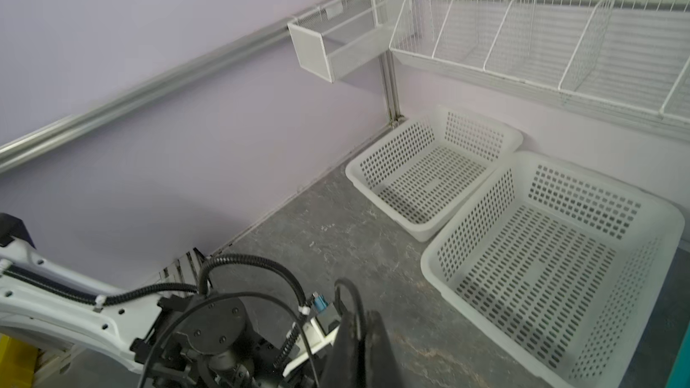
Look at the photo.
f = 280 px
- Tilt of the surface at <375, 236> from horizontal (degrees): 0°
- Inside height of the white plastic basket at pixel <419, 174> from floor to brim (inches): 4in
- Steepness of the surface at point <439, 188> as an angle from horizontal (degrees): 1°
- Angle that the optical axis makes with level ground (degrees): 44°
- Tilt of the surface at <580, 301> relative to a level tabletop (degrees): 1°
